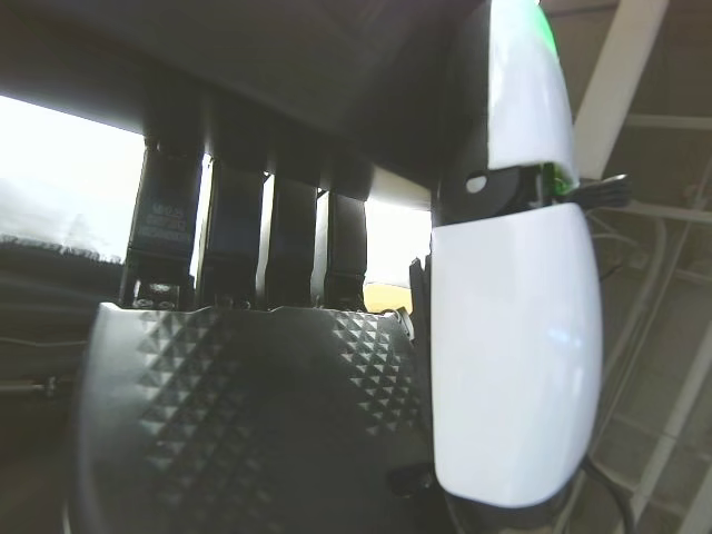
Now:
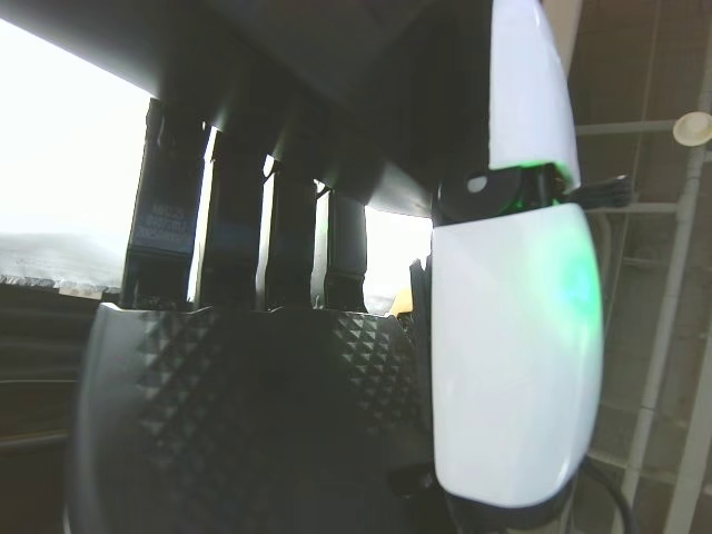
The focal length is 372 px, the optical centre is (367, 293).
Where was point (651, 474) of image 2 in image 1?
[661, 502]
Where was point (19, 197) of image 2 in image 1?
out of view
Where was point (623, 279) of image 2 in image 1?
[670, 293]
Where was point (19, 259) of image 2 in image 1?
out of view
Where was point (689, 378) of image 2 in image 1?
out of view
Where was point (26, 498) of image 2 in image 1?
out of view
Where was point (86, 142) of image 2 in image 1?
out of view
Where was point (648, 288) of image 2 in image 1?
[696, 307]
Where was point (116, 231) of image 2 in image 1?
[29, 172]
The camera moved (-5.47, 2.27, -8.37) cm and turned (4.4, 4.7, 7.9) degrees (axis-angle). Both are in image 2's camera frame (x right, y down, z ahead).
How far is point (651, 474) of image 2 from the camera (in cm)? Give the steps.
In image 1: (661, 502)
Lens distortion: too large to triangulate
Depth ~ 204.5 cm
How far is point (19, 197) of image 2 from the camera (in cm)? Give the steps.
In image 1: out of view, so can't triangulate
Depth ~ 27.2 cm
